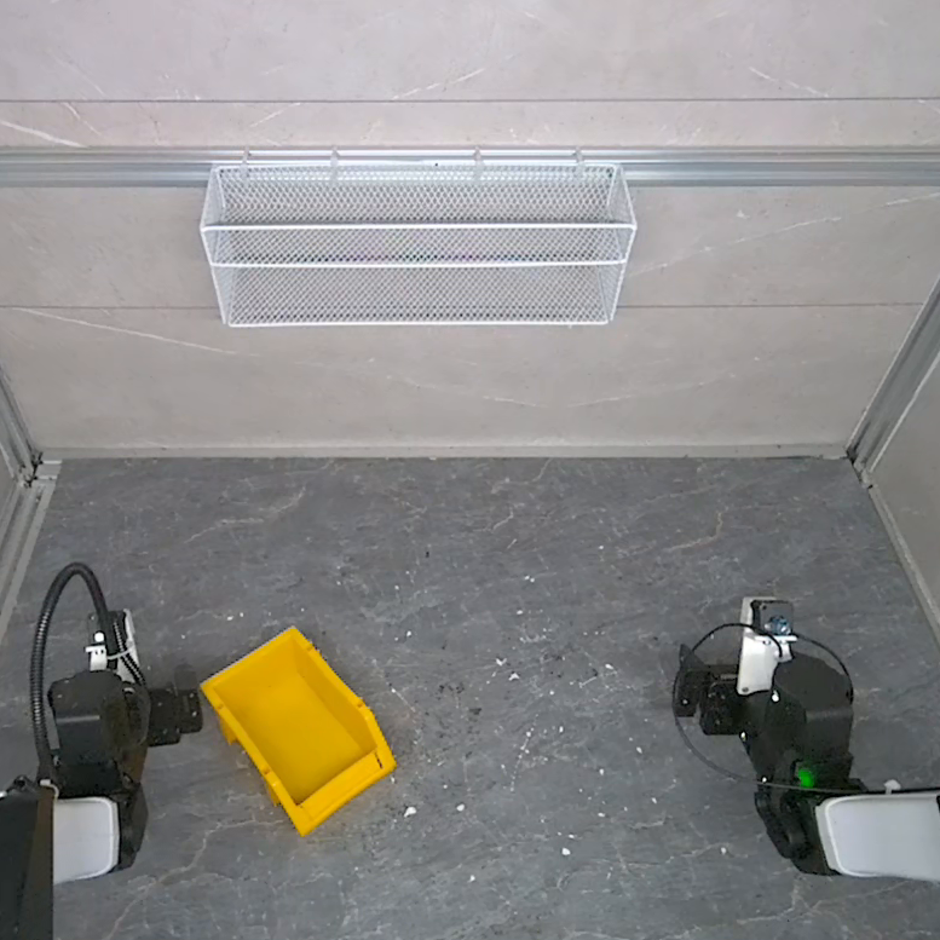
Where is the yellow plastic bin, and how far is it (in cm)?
(324, 747), 95.9 cm
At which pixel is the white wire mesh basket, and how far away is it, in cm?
(315, 254), 90.5 cm
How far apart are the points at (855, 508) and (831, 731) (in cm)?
57.8
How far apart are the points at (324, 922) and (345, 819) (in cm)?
10.1
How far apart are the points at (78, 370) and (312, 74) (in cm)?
51.0
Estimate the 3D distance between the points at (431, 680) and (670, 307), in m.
0.539
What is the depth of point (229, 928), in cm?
83.2
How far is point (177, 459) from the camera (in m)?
1.242
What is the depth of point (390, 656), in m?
1.026
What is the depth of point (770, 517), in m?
1.172
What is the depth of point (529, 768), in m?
0.939
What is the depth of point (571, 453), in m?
1.253
